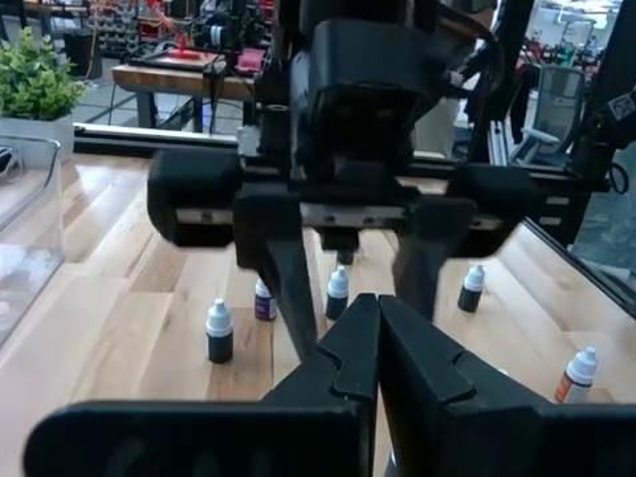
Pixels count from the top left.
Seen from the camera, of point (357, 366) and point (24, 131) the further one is point (24, 131).
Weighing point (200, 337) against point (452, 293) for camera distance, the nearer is point (200, 337).
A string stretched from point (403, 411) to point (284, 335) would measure 27.7 cm.
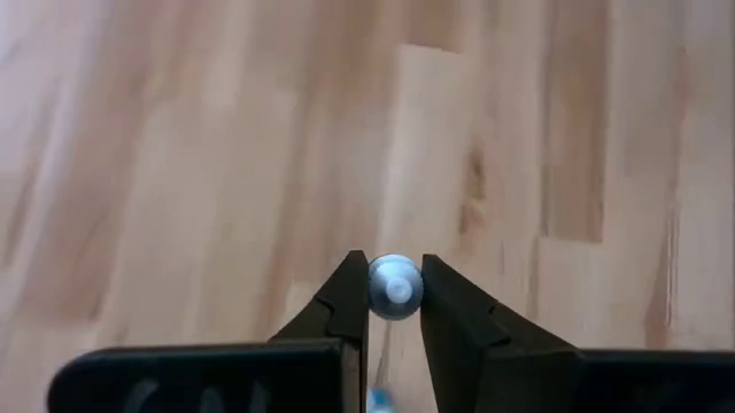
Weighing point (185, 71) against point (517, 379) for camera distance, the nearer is point (517, 379).
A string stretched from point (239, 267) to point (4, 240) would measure 11.1 cm.
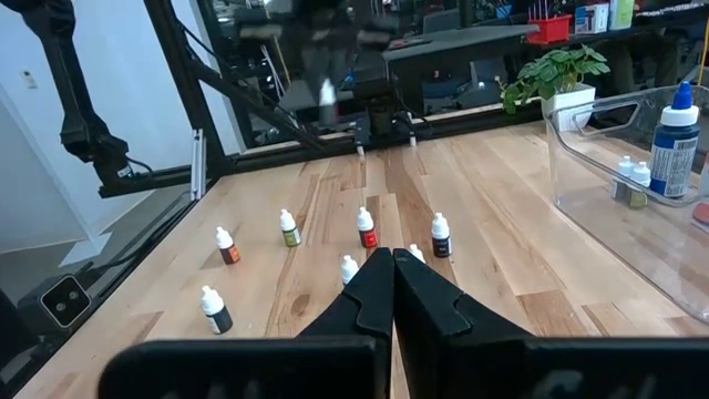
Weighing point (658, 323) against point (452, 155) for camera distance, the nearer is point (658, 323).
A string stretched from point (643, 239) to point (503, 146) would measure 31.9 cm.
